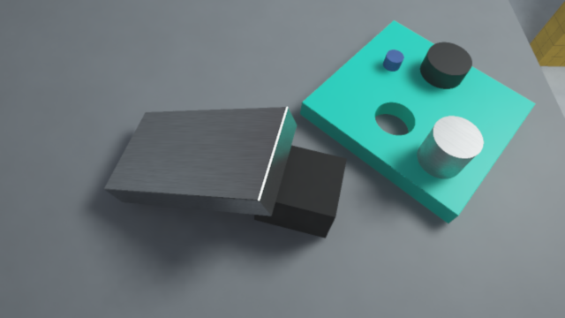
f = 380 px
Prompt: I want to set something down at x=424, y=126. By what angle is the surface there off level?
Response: 0 deg.

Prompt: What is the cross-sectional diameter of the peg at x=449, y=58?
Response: 42 mm.

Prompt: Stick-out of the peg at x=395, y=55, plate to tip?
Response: 12 mm.

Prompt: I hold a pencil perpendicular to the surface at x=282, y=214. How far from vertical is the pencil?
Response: 90 deg.

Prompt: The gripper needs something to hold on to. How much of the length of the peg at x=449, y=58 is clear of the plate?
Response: 20 mm.

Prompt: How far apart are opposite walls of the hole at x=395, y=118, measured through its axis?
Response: 37 mm.

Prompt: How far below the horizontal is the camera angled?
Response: 60 deg.

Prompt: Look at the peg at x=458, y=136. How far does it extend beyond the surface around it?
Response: 35 mm.

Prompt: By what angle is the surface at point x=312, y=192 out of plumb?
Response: 90 deg.

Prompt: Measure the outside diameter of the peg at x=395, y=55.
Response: 17 mm.

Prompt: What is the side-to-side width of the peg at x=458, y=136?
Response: 39 mm.

